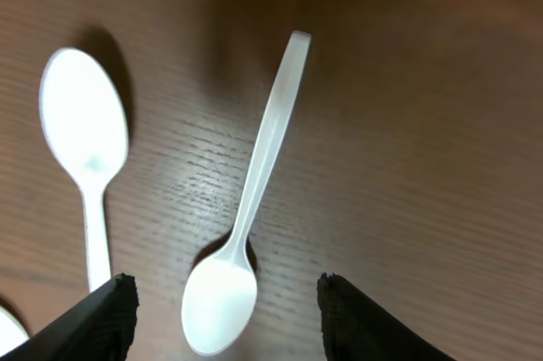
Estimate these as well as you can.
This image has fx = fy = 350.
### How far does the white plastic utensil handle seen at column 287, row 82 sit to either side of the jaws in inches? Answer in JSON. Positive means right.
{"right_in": 1.1}

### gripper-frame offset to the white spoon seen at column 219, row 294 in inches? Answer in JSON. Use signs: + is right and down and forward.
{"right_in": -0.1, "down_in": 2.9, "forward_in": 2.8}

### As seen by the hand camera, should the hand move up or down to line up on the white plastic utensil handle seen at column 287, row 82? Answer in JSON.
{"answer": "up"}

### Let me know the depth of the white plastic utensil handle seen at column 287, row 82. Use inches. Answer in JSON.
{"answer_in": 5.8}

